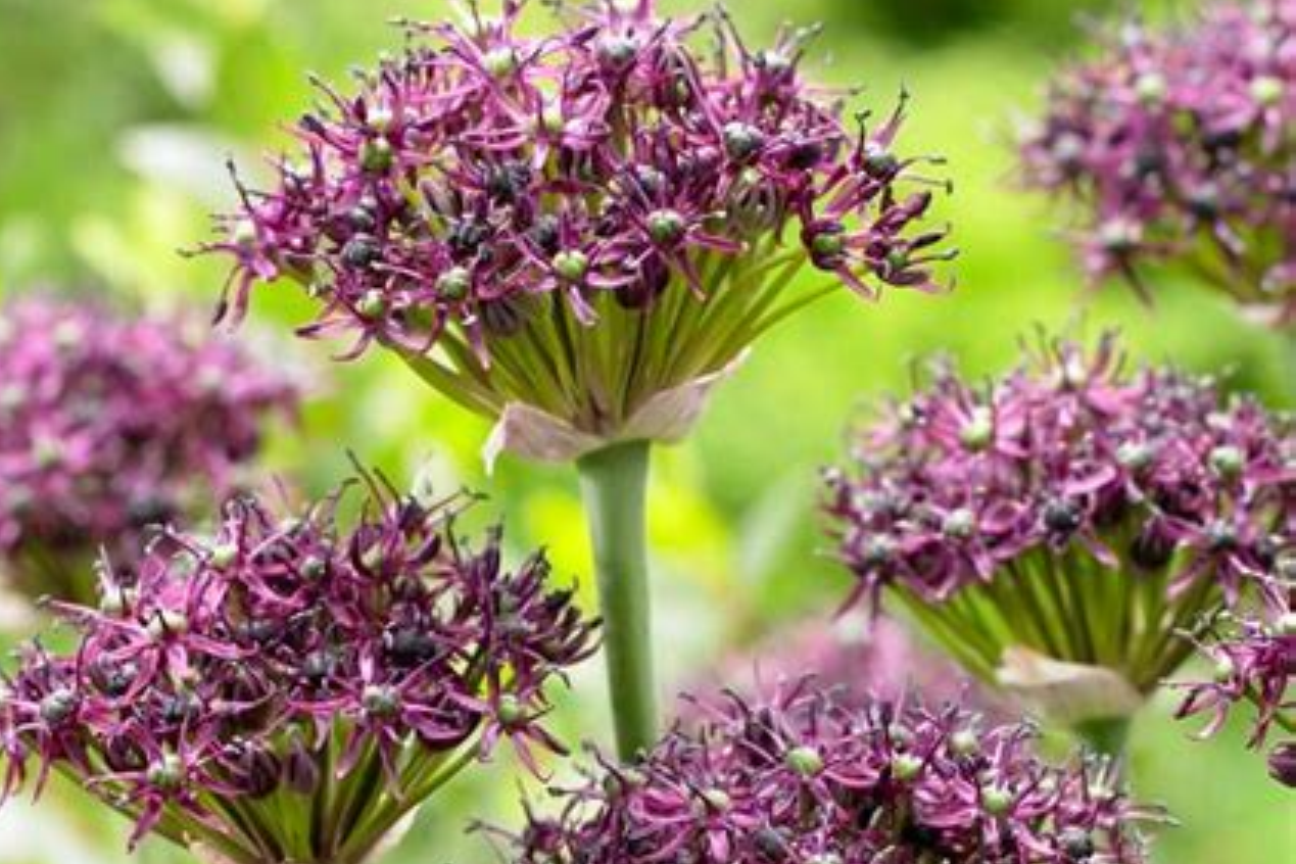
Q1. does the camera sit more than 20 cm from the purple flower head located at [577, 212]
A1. yes

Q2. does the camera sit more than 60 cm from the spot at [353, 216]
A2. no

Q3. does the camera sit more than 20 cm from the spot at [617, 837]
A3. yes

